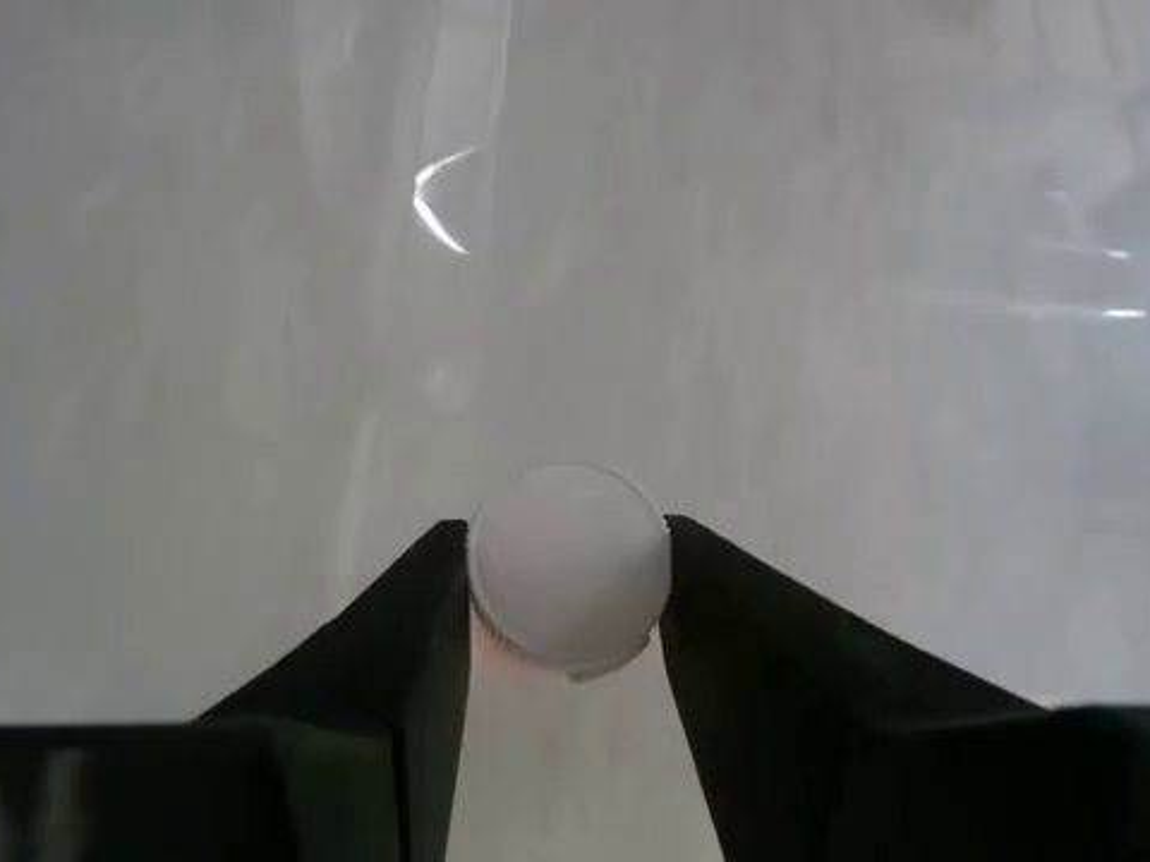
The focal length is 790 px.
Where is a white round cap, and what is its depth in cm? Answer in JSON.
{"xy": [566, 556], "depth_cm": 9.7}
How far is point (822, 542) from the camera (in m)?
0.20
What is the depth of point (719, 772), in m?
0.08
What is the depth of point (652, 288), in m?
0.21
